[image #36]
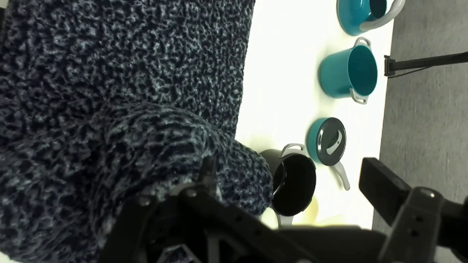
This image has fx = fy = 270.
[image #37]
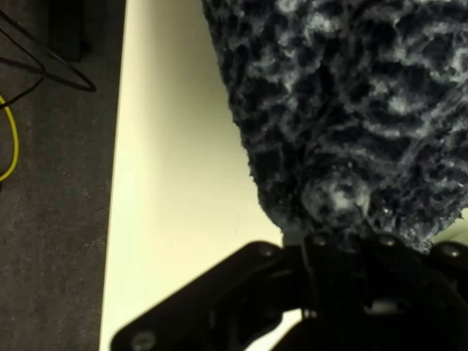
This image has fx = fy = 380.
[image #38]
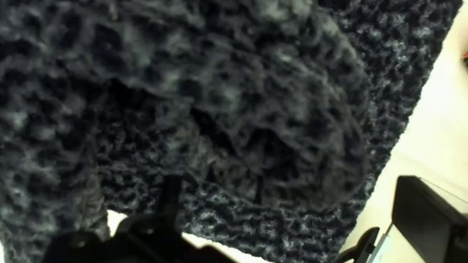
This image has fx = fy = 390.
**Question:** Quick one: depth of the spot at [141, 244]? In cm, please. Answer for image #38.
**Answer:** The camera is separated from the spot at [141, 244] by 10.6 centimeters.

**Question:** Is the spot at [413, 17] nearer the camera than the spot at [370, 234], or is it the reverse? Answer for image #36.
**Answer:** Of the spot at [413, 17] and the spot at [370, 234], the camera is closer to the spot at [370, 234].

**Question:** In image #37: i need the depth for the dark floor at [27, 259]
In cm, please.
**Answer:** The camera sees the dark floor at [27, 259] at a depth of 117.6 centimeters.

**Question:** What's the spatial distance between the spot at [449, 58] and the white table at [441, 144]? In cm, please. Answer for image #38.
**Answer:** The distance from the spot at [449, 58] to the white table at [441, 144] is 7.9 centimeters.

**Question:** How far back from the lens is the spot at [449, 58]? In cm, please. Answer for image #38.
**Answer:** The camera sees the spot at [449, 58] at a depth of 36.8 centimeters.

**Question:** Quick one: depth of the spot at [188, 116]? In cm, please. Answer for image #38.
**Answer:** The z-distance from the camera to the spot at [188, 116] is 15.4 centimeters.

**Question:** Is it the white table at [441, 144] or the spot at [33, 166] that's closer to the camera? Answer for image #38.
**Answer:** The nearer to the camera, of the white table at [441, 144] and the spot at [33, 166], is the spot at [33, 166].

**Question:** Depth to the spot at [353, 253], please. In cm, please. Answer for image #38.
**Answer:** The camera sees the spot at [353, 253] at a depth of 34.9 centimeters.

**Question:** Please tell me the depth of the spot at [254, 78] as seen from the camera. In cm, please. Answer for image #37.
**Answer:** Along the camera's viewing axis, the spot at [254, 78] is 13.8 centimeters out.

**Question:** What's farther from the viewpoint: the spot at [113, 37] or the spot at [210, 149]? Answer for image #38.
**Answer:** Depth comparison of the spot at [113, 37] and the spot at [210, 149]: the farther is the spot at [210, 149].

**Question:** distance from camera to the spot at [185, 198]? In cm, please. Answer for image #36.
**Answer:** The camera is separated from the spot at [185, 198] by 11.0 centimeters.

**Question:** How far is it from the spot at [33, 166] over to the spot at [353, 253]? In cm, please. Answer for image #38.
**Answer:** The spot at [33, 166] and the spot at [353, 253] are 28.9 centimeters apart.

